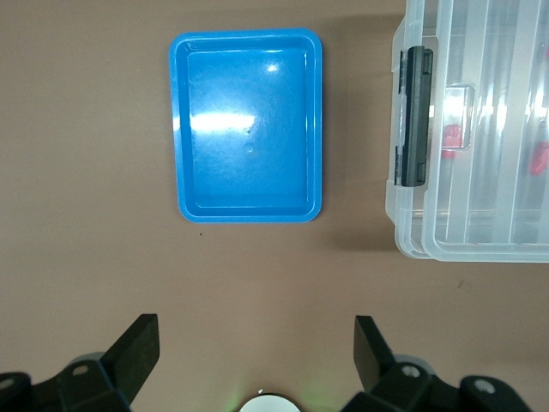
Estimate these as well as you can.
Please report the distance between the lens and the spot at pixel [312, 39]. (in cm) 55.1
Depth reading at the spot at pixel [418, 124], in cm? 43.5
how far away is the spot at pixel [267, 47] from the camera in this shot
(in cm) 57.9
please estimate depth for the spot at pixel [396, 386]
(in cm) 9.8
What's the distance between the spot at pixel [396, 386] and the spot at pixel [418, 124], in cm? 40.4
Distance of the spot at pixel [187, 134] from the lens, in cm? 61.1
